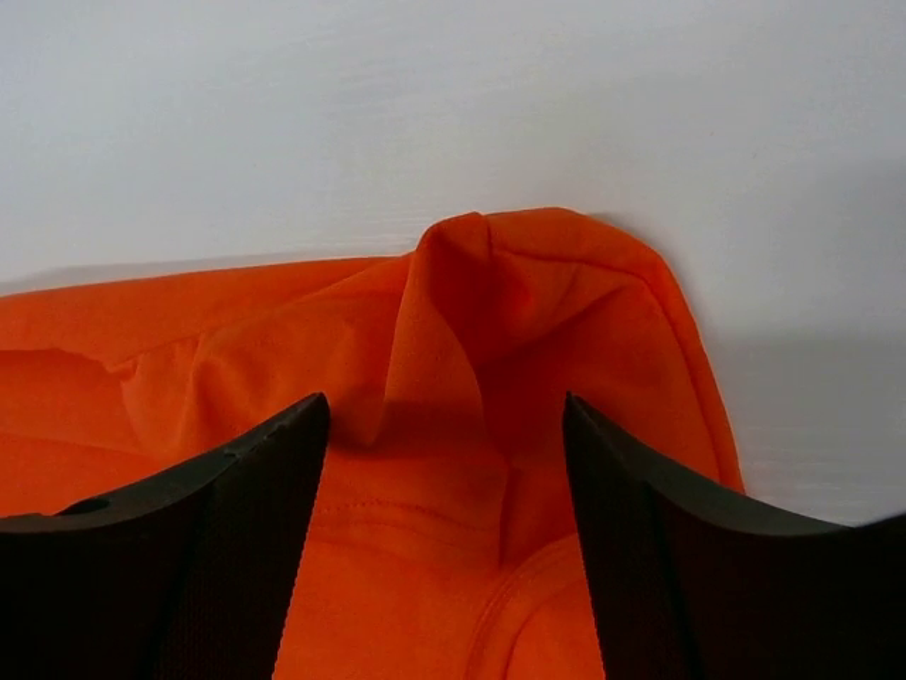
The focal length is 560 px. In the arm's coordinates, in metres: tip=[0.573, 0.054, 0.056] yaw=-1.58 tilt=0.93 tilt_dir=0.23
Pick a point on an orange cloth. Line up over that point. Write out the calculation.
Orange cloth: at (445, 350)
Where the gripper would land: (443, 407)
Offset right in the image ~ 0.002 m
Offset up in the image ~ 0.015 m
Image right, in the arm's axes = (cos(yaw), sin(yaw)) = (cos(-1.58), sin(-1.58)) = (-0.009, -1.000)
Image up, in the arm's axes = (-sin(yaw), cos(yaw)) = (1.000, -0.009)
Move = offset right * image right + offset up * image up = 0.002 * (-0.009, -1.000) + 0.015 * (1.000, -0.009) = (0.015, -0.002) m
New position = tip + move = (0.573, 0.054) + (0.015, -0.002) = (0.588, 0.052) m
Distance to move = sqrt(0.015**2 + (-0.002)**2) = 0.015 m
Lined up before moving (within 0.02 m)? 0.015 < 0.02, so yes
